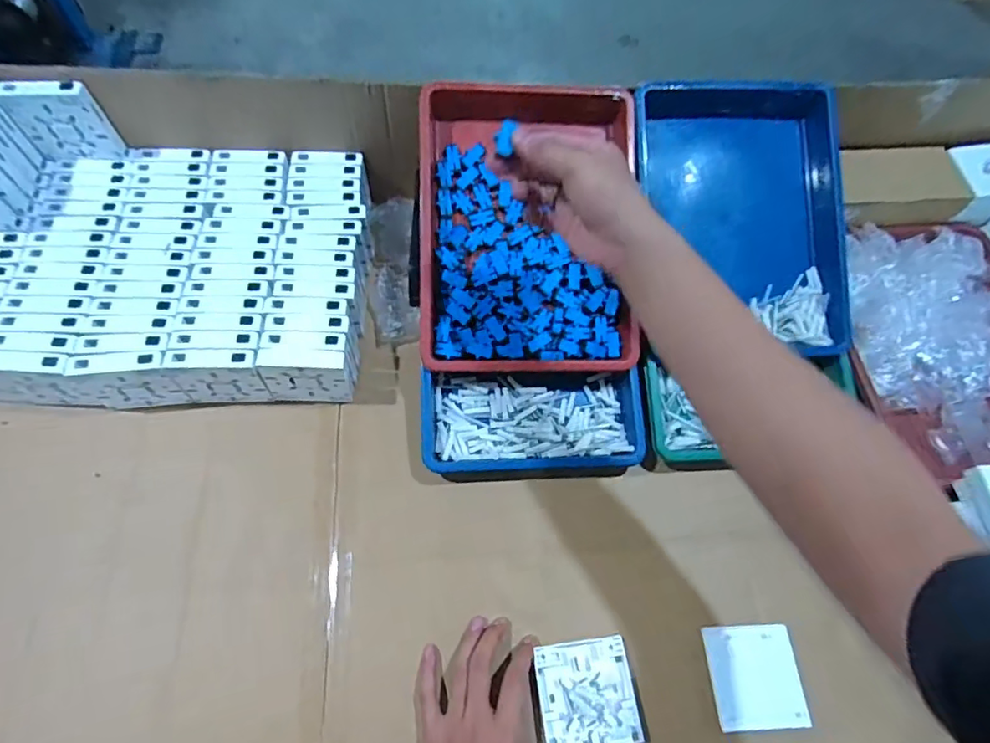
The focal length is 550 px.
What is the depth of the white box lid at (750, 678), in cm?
52.2
